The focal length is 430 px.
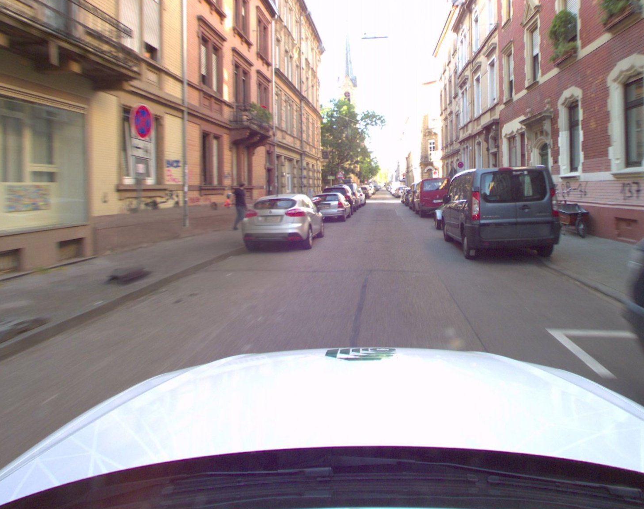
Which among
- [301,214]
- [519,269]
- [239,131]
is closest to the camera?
[519,269]

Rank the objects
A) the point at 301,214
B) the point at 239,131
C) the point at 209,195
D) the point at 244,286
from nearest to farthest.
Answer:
the point at 244,286 → the point at 301,214 → the point at 209,195 → the point at 239,131

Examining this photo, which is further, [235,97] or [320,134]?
[320,134]

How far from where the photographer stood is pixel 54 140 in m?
9.36

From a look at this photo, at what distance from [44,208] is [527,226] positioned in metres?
9.70

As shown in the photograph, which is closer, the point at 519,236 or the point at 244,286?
the point at 244,286

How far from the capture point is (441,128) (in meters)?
39.1

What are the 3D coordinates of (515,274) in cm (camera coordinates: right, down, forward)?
(341, 33, 744)

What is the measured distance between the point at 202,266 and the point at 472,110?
22624 mm

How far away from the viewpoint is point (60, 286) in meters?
7.33

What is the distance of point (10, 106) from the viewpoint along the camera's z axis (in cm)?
835

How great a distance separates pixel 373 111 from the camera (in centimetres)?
5211

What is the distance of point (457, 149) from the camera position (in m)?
30.3

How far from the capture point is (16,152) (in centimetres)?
864

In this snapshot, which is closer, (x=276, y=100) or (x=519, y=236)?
(x=519, y=236)

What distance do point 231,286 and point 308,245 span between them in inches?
162

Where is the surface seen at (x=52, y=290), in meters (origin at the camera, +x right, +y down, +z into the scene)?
(-4.01, 0.48, 6.98)

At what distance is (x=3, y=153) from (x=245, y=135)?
9.99 meters

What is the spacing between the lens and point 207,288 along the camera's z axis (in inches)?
290

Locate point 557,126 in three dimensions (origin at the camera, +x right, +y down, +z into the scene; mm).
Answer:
(7751, -4108, 13103)

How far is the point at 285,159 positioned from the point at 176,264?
70.6 ft

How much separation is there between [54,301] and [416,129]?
67748 mm

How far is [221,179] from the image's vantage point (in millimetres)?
16970
